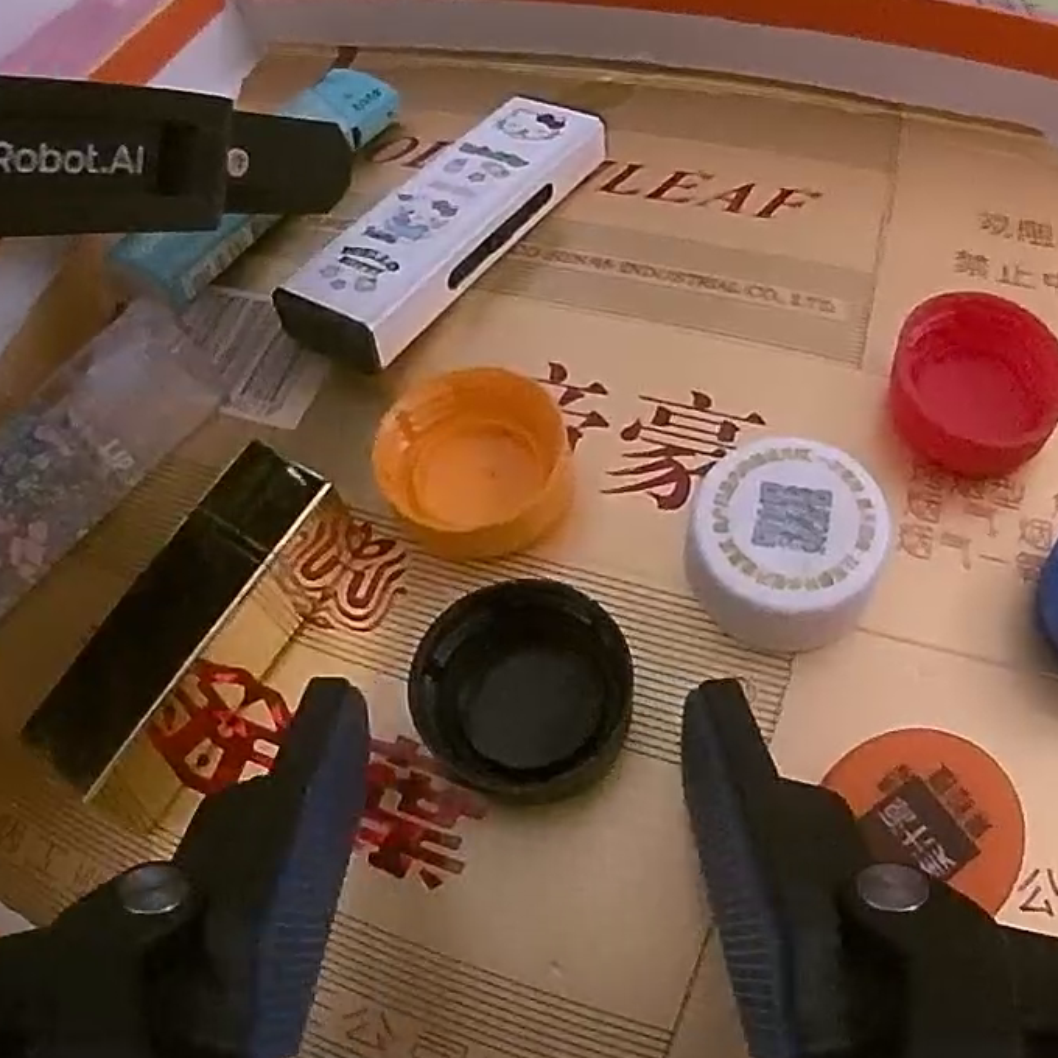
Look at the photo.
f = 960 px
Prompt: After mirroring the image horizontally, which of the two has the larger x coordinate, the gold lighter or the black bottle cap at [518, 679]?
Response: The gold lighter.

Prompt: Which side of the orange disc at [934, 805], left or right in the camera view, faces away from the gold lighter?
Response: Right.

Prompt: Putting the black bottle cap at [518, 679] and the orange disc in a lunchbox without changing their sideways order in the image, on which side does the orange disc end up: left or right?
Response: Right.

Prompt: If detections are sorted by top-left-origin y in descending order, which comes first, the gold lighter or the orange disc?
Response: The orange disc.

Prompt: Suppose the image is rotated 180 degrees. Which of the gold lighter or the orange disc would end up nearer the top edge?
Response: The orange disc.

